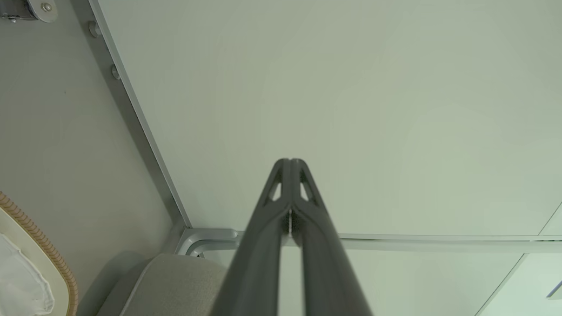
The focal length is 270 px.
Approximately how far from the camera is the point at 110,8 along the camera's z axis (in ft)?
1.679

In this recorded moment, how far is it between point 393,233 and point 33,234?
861mm

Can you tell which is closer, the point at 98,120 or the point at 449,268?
the point at 98,120

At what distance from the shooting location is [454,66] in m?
0.512

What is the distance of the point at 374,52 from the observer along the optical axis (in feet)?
1.698

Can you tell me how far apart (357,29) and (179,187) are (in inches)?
25.08

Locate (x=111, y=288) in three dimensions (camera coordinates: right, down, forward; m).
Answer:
(-0.419, 0.325, 0.644)

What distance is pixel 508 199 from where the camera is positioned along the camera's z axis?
0.701 meters

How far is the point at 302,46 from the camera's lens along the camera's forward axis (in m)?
0.526

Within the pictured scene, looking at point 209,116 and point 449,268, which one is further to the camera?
point 449,268

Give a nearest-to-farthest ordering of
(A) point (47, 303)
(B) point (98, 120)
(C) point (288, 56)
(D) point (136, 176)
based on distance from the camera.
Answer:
1. (A) point (47, 303)
2. (C) point (288, 56)
3. (B) point (98, 120)
4. (D) point (136, 176)

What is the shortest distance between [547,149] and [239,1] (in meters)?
0.772

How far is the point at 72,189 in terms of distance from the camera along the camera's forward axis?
1.785 ft

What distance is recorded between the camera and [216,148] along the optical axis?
697mm

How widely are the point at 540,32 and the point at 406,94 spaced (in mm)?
256

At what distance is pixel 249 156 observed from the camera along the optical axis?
0.703m

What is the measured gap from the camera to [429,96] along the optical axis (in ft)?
1.826

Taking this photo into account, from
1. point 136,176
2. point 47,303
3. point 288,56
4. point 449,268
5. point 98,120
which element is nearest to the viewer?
point 47,303

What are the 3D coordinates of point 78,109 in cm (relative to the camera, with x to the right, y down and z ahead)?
(-43.9, -10.4, 55.7)

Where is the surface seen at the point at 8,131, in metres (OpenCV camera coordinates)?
(-0.457, -0.044, 0.420)

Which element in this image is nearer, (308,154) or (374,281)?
(308,154)

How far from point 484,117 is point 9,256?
2.880 feet

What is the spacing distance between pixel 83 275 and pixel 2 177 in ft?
0.907
